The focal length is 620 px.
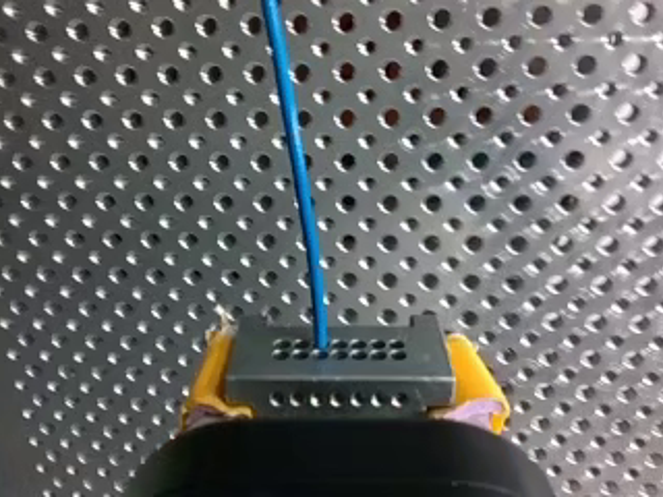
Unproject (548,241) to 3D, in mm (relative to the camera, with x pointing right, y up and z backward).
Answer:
(101, 3, -292)

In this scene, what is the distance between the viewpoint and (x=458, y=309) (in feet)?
1.016

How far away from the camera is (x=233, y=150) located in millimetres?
295

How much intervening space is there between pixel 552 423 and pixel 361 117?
0.188 metres

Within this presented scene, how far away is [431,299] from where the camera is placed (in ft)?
1.016

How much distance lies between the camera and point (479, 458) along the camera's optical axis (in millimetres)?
80

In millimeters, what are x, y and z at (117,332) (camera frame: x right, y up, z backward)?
(-117, -46, -339)

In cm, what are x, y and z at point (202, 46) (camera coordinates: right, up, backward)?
(-5.7, 9.0, -28.0)

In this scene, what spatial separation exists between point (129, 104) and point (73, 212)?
6.5 cm

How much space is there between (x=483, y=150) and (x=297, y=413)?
20.2cm

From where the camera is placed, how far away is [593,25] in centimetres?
25.8

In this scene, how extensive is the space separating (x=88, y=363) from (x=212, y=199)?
4.94 inches

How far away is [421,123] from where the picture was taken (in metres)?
0.280

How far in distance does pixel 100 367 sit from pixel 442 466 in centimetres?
31.2

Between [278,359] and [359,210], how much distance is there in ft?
0.628

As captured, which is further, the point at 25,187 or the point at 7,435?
the point at 7,435

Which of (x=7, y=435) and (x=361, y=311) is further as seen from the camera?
(x=7, y=435)

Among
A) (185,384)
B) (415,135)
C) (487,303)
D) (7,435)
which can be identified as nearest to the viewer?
(415,135)

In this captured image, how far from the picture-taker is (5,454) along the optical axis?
0.381m

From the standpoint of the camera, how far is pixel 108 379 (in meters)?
0.351

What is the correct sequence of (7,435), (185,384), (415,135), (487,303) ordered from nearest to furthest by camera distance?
(415,135), (487,303), (185,384), (7,435)

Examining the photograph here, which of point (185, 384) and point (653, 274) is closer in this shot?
point (653, 274)

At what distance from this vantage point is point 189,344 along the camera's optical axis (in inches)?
13.24
